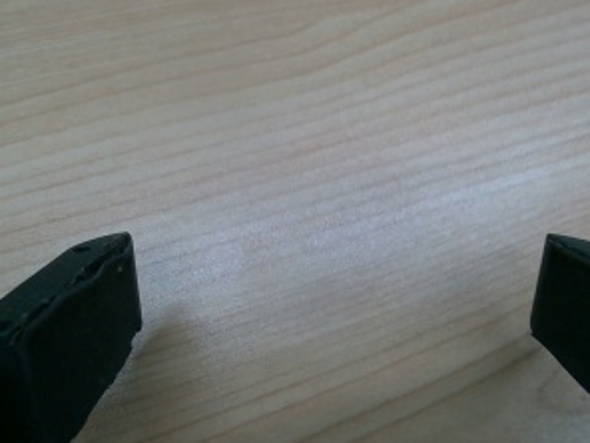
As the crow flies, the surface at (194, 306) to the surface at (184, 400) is 0.022 m.
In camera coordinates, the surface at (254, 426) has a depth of 0.095 m.
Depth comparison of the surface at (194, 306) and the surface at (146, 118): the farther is the surface at (146, 118).
